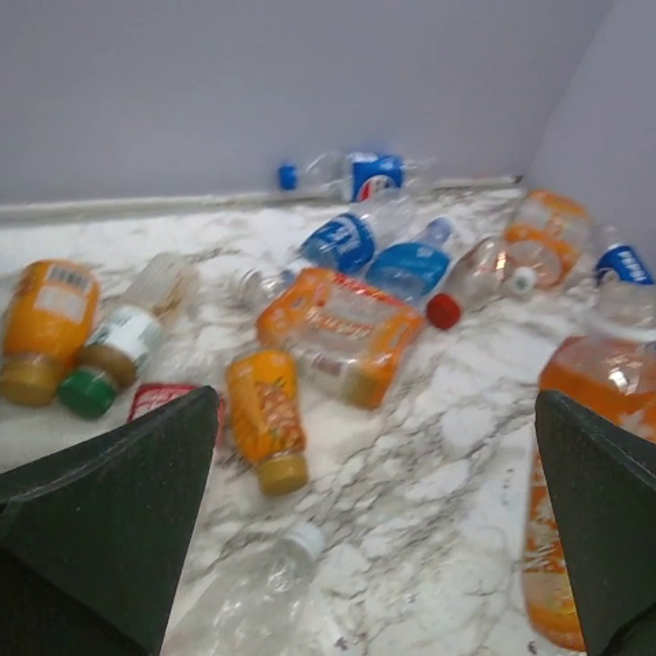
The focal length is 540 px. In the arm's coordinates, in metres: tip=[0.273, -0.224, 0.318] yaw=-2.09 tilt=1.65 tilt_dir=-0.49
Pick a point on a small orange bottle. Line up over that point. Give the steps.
Small orange bottle: pixel (265, 417)
Where the gripper would land: below the image
Gap right in the image ≈ -0.030 m
Gap up in the image ≈ 0.157 m
Image right, in the arm's axes = (cos(yaw), sin(yaw)) = (cos(-2.09), sin(-2.09)) = (-0.496, -0.868)
Image up, in the arm's axes = (-sin(yaw), cos(yaw)) = (0.868, -0.496)
Move = gap right × image right + gap up × image up = -0.030 × (-0.496, -0.868) + 0.157 × (0.868, -0.496) = (0.151, -0.052) m
Goal = tip + move = (0.273, -0.224) + (0.151, -0.052) = (0.424, -0.276) m
Length of the move = √(0.151² + (-0.052)²) = 0.160 m
Lined up to begin with (within 0.02 m)? 0.160 ≥ 0.02, so no
